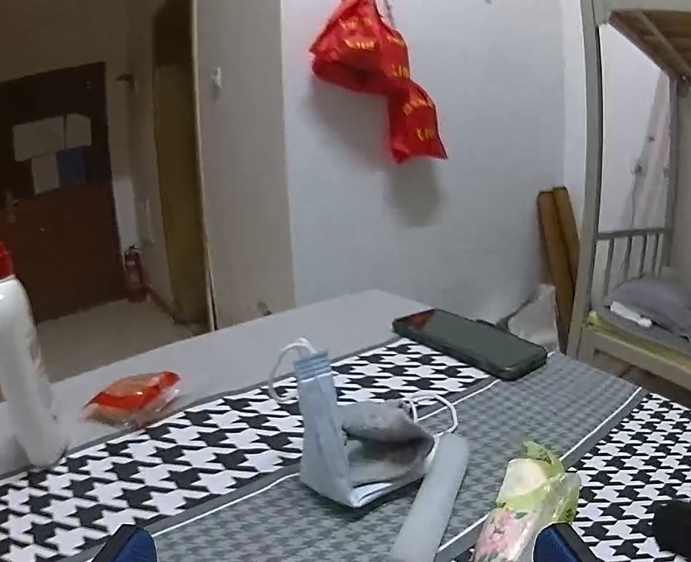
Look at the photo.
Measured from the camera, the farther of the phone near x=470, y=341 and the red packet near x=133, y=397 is the phone.
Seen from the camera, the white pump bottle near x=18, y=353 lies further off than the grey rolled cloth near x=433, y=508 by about thirty-nine millimetres.
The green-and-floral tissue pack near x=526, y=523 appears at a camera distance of one hundred eighty-five millimetres.
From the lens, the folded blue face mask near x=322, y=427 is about two hundred thirty-nine millimetres away.
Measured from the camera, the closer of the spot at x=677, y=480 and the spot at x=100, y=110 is the spot at x=677, y=480.
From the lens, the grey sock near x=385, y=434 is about two hundred sixty-two millimetres away.
